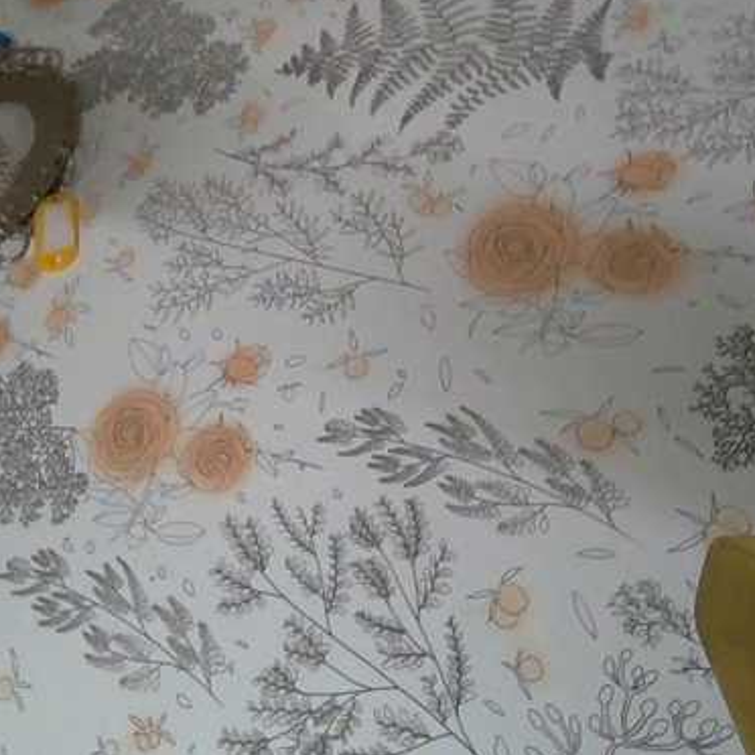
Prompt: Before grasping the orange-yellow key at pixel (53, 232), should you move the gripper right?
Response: No.

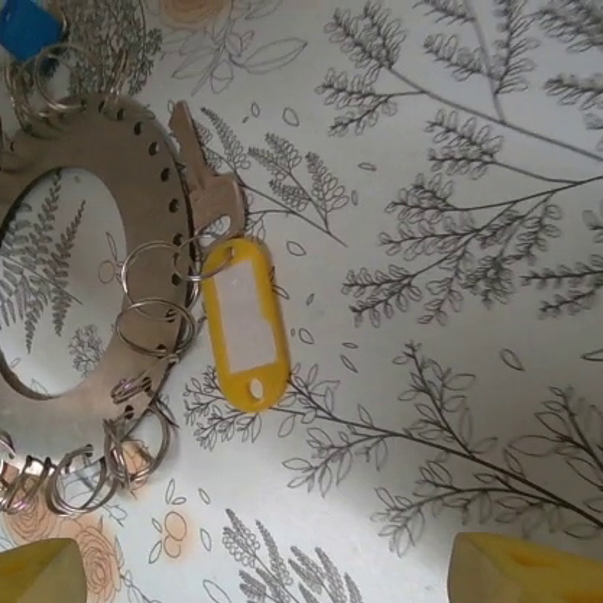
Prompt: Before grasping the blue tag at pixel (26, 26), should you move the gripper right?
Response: No.

